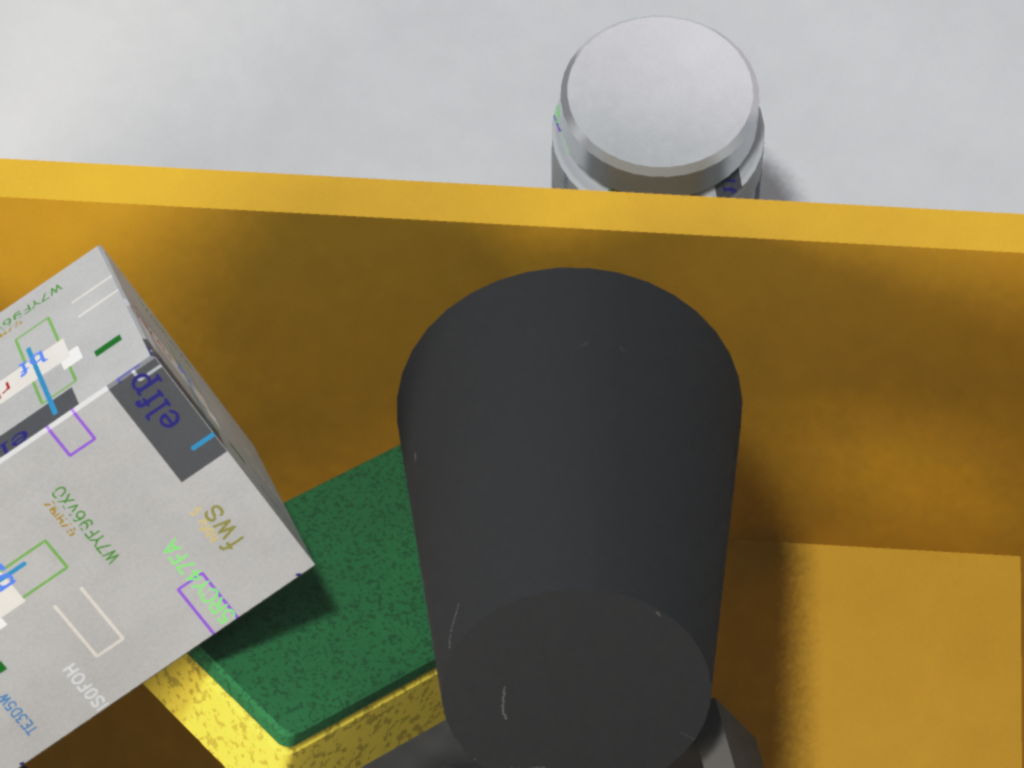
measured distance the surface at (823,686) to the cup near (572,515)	24.5 cm
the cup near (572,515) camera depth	81.6 cm
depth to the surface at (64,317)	85.8 cm
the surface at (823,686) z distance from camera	104.0 cm
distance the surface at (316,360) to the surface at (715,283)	12.4 cm
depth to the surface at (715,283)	94.4 cm
